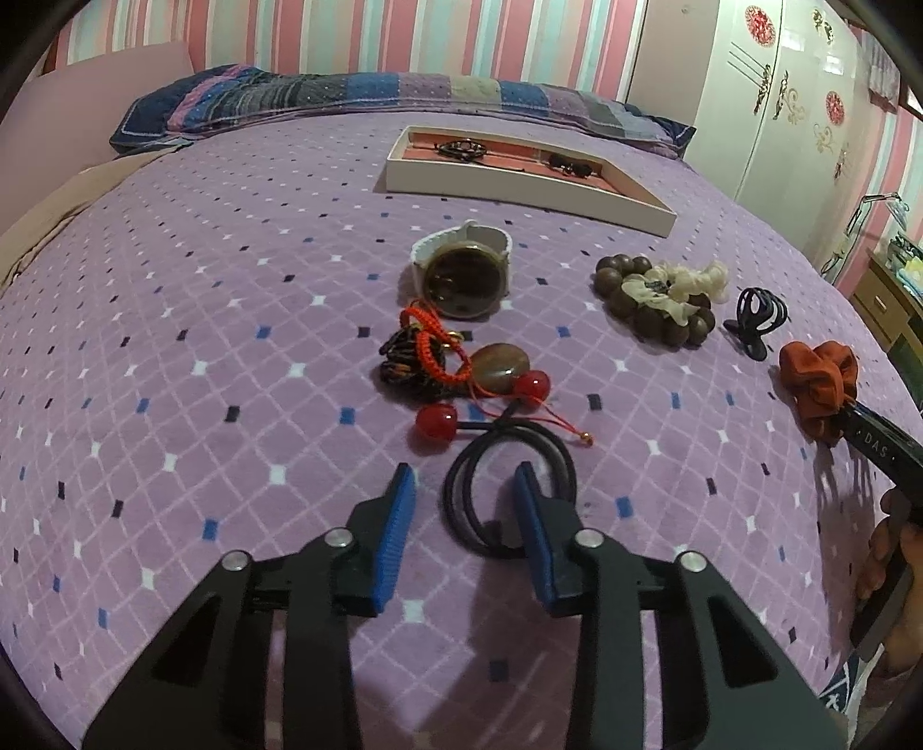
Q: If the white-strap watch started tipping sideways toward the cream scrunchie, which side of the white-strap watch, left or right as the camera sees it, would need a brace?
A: Right.
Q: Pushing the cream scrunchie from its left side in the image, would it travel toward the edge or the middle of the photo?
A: The edge.
